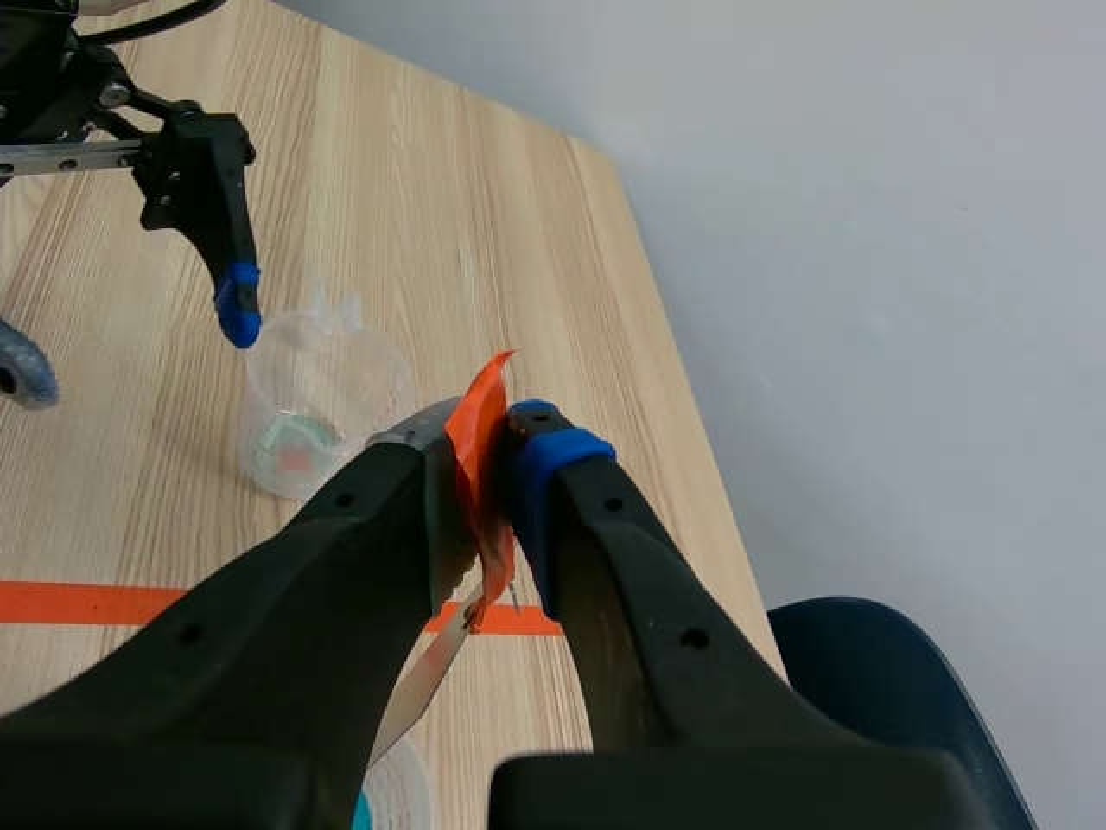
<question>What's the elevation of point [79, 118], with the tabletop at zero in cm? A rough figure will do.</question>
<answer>20 centimetres</answer>
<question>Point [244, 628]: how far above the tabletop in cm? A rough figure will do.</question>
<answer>32 centimetres</answer>
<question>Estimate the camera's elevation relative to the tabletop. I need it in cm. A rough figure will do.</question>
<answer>39 centimetres</answer>
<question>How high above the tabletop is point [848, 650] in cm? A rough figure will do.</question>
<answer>3 centimetres</answer>
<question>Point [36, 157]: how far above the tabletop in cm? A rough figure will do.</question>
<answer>19 centimetres</answer>
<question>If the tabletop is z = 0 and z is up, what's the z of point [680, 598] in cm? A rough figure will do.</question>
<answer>34 centimetres</answer>
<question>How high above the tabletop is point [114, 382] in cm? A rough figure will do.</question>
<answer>0 centimetres</answer>
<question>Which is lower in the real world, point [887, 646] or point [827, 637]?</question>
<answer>point [827, 637]</answer>
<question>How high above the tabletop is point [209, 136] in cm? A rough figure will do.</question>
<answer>21 centimetres</answer>
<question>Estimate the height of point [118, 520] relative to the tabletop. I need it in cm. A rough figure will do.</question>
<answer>0 centimetres</answer>
